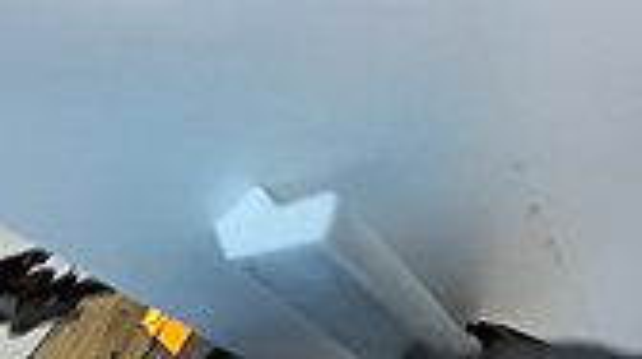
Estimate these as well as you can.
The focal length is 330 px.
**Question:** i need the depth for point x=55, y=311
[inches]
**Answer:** 17

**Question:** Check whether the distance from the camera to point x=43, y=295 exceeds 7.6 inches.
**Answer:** Yes.

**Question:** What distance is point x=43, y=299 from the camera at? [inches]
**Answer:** 17

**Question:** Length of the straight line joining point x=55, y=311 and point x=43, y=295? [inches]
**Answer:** 1

